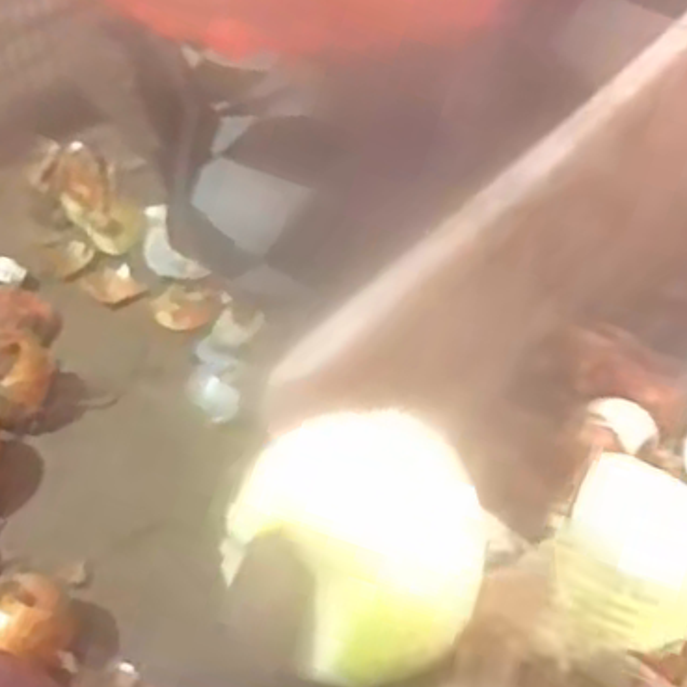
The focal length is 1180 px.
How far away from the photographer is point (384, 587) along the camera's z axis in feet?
1.15

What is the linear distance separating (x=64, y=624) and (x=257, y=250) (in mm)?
319

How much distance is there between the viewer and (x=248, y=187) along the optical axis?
2.979ft

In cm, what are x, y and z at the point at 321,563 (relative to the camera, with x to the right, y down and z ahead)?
(-0.6, 6.5, 35.0)

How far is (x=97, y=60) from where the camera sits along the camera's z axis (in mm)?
1209

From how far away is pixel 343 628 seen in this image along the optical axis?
0.35 m

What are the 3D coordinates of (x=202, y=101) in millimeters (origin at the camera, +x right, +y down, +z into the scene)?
(-99, -171, 831)

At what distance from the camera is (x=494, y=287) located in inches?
26.84

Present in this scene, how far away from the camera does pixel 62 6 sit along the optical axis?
1.19 meters

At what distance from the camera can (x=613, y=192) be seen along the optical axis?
72.7 cm

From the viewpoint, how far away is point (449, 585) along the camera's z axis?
0.36 m

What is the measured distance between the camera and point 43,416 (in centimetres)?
103.2

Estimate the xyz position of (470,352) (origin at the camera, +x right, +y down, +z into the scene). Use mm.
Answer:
(77, 5, 709)
